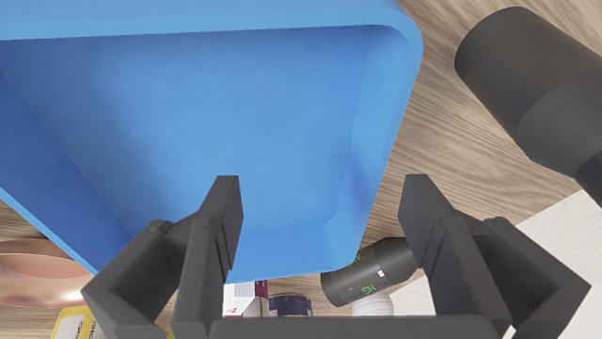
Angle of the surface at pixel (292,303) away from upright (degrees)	0
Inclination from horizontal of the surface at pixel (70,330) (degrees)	90
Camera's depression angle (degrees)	41
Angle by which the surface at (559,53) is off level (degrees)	90
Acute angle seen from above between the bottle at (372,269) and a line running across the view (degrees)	41
